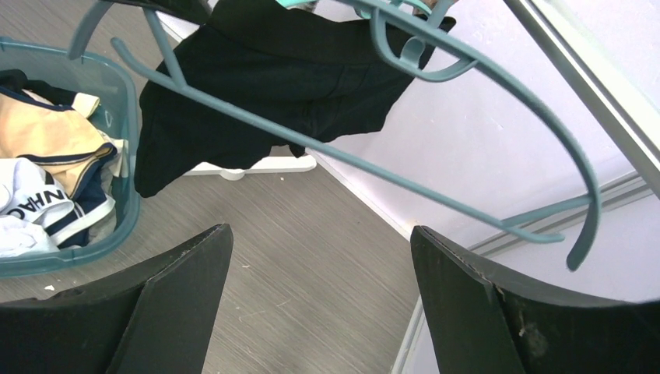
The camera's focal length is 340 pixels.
**What's the horizontal offset of the black garment located at (289, 64) from the tool tip in this view?
[A] right 27 millimetres
[B] left 27 millimetres**
[B] left 27 millimetres

**how much distance between gripper fingers and the fabric located at (23, 238)
[A] 258 millimetres
[B] 448 millimetres**
[B] 448 millimetres

**Given the gripper's current pointing direction, how far ahead of the fingertips is the black garment located at (289, 64)?
[A] 187 millimetres
[B] 90 millimetres**
[A] 187 millimetres

